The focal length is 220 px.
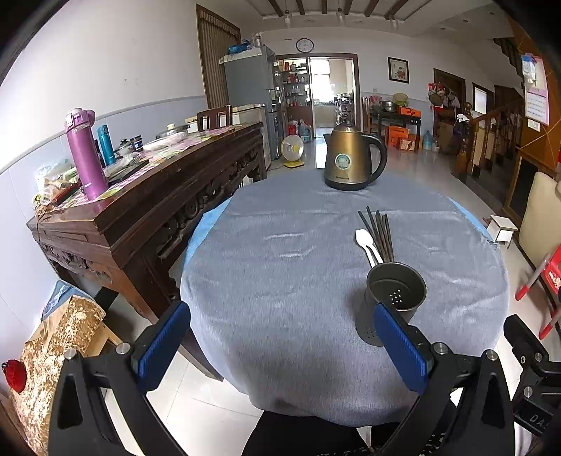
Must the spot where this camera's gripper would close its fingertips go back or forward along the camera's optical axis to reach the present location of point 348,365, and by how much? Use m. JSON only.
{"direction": "forward", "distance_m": 0.133}

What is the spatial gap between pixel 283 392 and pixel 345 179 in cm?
65.8

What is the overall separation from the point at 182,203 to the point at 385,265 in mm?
473

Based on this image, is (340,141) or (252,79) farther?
(252,79)

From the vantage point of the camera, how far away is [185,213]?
531mm

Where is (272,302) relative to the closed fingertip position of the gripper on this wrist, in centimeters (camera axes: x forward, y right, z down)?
(24.0, -1.3, 7.4)

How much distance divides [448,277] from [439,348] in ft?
1.359

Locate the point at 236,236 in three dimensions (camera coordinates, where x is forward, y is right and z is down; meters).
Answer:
(0.531, -0.109, -0.009)

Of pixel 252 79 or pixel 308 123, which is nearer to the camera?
pixel 252 79

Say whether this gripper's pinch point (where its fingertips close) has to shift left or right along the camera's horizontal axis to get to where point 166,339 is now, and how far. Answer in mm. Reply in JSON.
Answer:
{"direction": "left", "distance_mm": 51}

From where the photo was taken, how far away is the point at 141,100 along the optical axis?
120.5cm

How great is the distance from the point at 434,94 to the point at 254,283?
5622mm

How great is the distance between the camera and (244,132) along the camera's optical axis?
832mm

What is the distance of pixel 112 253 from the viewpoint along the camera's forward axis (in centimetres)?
31.8

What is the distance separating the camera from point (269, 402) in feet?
0.867

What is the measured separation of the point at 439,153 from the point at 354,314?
16.607 ft

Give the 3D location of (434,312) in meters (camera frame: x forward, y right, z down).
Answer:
(0.301, 0.280, 0.130)

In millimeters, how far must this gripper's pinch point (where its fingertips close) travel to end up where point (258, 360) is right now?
220

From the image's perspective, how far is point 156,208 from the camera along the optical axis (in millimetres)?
413

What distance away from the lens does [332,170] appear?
72.7 centimetres

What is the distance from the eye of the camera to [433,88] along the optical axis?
3.007m

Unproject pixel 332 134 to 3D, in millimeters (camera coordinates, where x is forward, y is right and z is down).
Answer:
(693, 188, -381)

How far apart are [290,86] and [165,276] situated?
499.0cm

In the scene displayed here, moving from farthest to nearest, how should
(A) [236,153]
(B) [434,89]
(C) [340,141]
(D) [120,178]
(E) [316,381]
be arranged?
(B) [434,89]
(A) [236,153]
(C) [340,141]
(D) [120,178]
(E) [316,381]

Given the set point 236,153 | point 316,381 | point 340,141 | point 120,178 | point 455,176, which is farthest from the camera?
point 455,176

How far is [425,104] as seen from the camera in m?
3.300

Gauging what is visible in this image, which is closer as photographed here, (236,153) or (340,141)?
(340,141)
